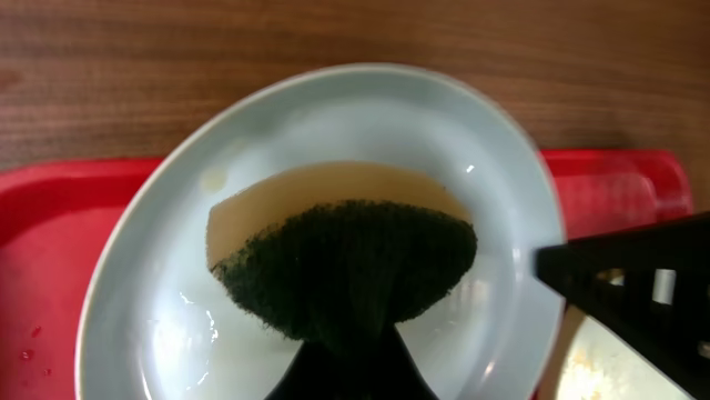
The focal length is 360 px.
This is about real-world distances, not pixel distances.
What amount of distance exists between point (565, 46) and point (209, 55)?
0.209 meters

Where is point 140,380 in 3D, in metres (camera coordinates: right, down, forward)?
(-0.068, 0.057, 0.113)

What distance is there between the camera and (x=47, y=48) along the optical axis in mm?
114

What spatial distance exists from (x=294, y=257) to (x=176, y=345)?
75 millimetres

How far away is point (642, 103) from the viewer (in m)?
0.262

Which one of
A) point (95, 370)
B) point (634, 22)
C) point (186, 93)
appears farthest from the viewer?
point (634, 22)

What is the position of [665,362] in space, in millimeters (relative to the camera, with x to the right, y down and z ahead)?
(107, 56, 123)

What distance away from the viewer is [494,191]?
0.155 metres

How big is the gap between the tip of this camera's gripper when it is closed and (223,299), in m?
0.049

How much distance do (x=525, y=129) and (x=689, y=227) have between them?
10.3 centimetres

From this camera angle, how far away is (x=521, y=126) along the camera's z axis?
20.8 centimetres

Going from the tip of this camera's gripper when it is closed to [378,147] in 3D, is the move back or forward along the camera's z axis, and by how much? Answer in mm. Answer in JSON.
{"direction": "forward", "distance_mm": 41}

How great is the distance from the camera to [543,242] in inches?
6.46

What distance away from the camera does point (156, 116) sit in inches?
5.02

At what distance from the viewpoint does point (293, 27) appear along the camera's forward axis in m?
0.148

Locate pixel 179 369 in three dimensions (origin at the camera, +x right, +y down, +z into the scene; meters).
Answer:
(-0.058, 0.055, 0.117)

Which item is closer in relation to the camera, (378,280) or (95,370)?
(378,280)

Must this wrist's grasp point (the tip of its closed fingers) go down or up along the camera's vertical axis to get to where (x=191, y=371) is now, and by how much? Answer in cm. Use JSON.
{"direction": "down", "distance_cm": 2.3}

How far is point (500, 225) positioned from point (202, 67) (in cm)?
14.2

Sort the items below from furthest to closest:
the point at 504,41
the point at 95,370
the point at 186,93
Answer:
the point at 504,41, the point at 186,93, the point at 95,370

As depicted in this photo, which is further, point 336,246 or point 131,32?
point 131,32

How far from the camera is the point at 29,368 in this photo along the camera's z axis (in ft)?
0.370

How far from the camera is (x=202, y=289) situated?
0.116m

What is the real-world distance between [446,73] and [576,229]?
134mm

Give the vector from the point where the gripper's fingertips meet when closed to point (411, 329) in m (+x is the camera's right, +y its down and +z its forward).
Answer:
(0.026, 0.024, 0.065)
